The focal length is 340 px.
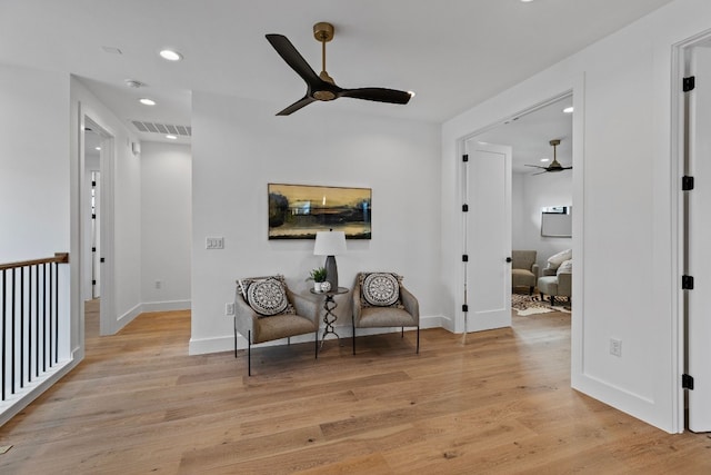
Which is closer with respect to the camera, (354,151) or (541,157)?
(354,151)

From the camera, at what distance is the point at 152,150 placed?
5.23m

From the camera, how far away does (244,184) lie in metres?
3.69

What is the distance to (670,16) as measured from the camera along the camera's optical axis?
6.91 feet

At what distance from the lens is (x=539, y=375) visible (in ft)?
9.86

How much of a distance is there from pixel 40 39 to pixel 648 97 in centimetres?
437

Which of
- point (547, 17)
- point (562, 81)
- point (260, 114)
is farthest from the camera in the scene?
point (260, 114)

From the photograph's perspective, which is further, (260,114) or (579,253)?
(260,114)

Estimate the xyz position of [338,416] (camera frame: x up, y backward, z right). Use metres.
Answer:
(-1.24, -2.32, -0.12)

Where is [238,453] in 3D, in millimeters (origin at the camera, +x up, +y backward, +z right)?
(-1243, -1939, -676)

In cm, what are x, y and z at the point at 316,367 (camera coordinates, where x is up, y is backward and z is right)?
(-123, -318, -37)

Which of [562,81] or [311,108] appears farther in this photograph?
[311,108]

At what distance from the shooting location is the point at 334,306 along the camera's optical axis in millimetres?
4004

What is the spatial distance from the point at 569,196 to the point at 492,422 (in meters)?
6.57

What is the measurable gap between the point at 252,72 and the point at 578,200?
300cm

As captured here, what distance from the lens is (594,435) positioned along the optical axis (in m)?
2.10

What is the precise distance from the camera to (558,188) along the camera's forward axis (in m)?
7.46

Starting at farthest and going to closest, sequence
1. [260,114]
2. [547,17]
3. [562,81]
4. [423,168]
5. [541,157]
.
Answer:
[541,157], [423,168], [260,114], [562,81], [547,17]

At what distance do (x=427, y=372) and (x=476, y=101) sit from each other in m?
2.92

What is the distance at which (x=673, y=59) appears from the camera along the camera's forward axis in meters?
2.09

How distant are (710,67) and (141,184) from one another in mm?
6309

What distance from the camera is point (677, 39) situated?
6.79 ft

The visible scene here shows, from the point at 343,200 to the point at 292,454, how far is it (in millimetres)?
2732
